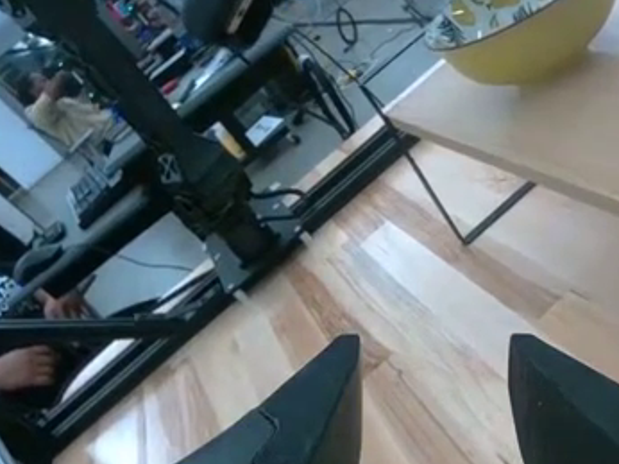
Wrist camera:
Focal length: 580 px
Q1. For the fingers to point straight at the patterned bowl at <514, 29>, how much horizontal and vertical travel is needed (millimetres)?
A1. right: 61, up: 59

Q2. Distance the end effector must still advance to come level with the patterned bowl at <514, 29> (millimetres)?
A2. 240

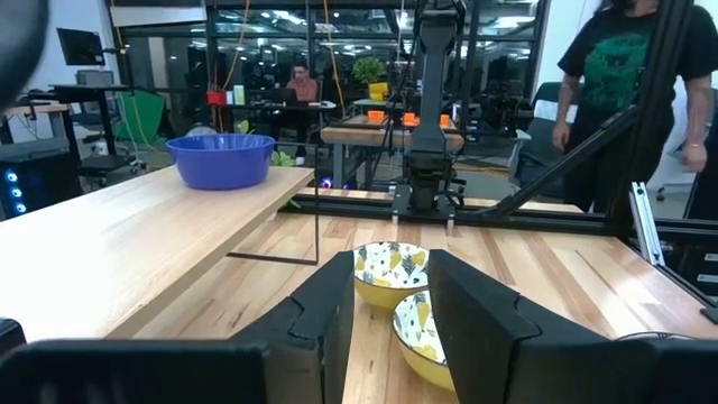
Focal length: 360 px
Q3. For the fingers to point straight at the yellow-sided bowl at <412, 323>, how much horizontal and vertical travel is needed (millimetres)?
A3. right: 41, down: 185

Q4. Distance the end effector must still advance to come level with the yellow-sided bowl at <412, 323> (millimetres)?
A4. 212

